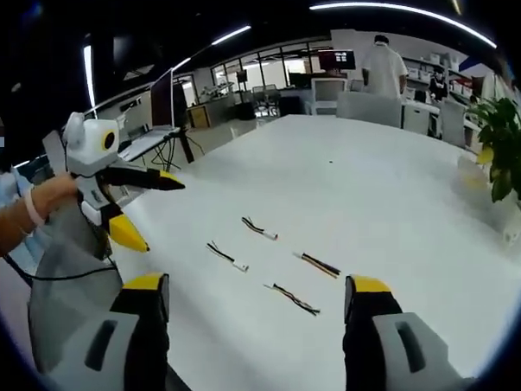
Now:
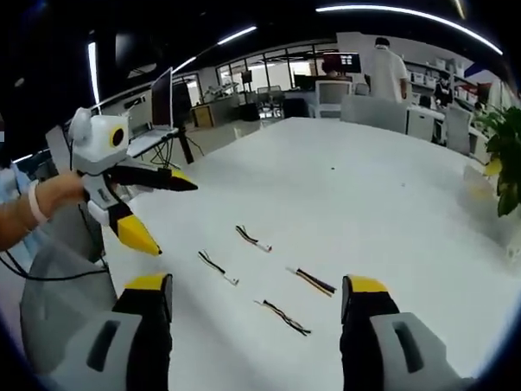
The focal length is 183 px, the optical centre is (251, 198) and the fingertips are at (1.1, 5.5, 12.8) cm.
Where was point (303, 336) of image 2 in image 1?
[313, 315]
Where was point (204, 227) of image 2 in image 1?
[210, 221]
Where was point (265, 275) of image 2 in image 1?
[273, 261]
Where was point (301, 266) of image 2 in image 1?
[306, 251]
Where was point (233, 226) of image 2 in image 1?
[239, 218]
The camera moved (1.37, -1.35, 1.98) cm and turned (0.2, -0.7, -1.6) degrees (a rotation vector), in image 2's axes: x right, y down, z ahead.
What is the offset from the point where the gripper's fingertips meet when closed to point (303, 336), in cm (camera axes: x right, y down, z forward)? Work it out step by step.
In image 1: (313, 315)
Lens distortion: too large to triangulate
Depth ≈ 17.2 cm
Right of the camera ≈ 6.5 cm
Down from the camera ≈ 17.0 cm
Offset = (right, down, depth) - fingertips = (6.5, 17.0, 17.2) - (1.1, 5.5, 12.8) = (5.4, 11.5, 4.4) cm
Would closing now pinch that exact spot? no
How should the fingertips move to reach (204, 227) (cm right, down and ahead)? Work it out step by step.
In image 1: (210, 221)
Lens distortion: small
Corrected for the turn = (210, 221) rotated by (-0.2, 0.7, 1.6) degrees = (212, 220)
Disparity in x = 212 - 204 = 8 px, too small to triangulate
Depth ≈ 37.4 cm
Right of the camera ≈ -9.9 cm
Down from the camera ≈ 6.3 cm
Offset = (right, down, depth) - fingertips = (-9.9, 6.3, 37.4) - (1.1, 5.5, 12.8) = (-11.0, 0.8, 24.6) cm
Would closing now pinch that exact spot? no
